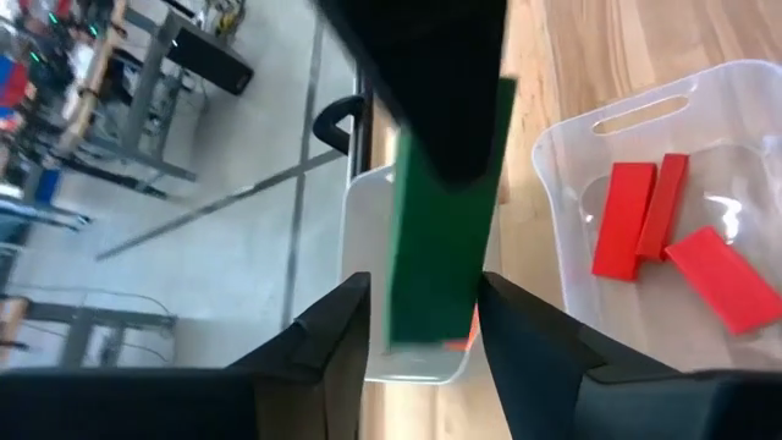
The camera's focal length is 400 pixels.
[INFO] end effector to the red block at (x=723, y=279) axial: 4.5 inches.
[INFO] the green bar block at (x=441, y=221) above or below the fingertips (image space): Above.
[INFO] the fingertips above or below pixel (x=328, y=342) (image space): Above.
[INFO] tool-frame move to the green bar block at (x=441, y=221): Right 0.0 inches; up 1.0 inches; back 0.4 inches.
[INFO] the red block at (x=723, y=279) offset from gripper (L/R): Right 7.4 inches.
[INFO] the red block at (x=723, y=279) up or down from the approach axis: Down.
